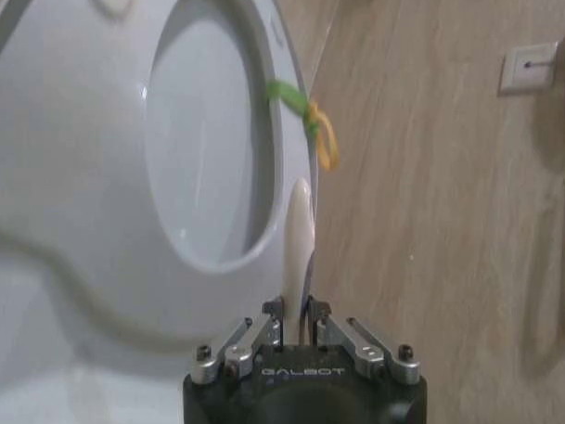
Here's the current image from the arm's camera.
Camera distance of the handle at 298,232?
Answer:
0.213 meters.
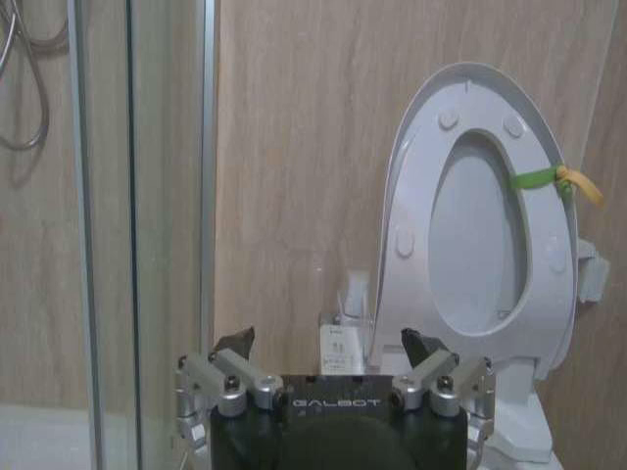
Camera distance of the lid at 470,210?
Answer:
0.677 meters.
